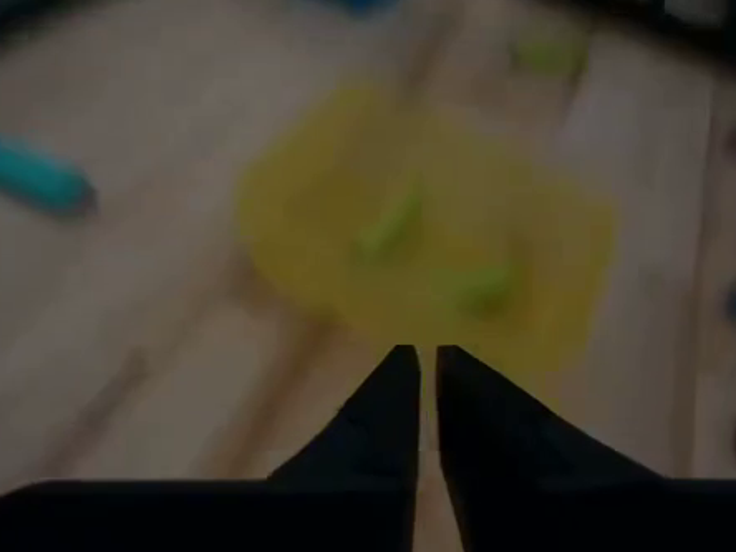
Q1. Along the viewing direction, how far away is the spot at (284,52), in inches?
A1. 17.8 inches

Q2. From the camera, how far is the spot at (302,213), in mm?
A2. 336 millimetres

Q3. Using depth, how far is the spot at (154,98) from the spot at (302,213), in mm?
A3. 153 millimetres

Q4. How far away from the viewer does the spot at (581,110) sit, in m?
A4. 0.486 metres

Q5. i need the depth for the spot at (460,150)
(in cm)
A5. 32.5 centimetres

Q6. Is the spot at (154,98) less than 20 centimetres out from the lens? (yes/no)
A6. no

